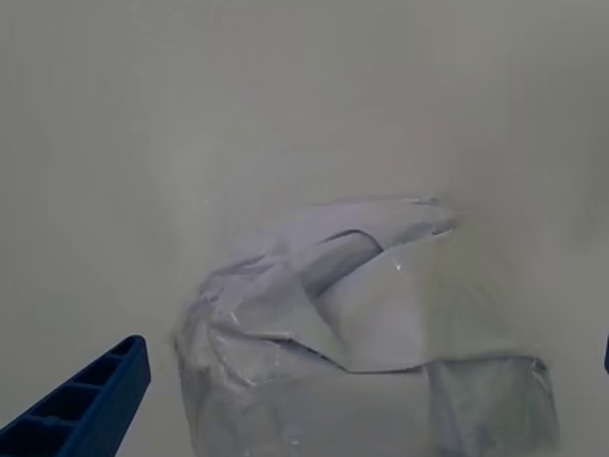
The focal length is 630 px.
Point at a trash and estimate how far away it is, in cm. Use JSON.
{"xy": [370, 421], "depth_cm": 9.4}
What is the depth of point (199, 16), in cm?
16.1
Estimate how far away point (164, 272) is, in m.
0.160
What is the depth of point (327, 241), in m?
0.110
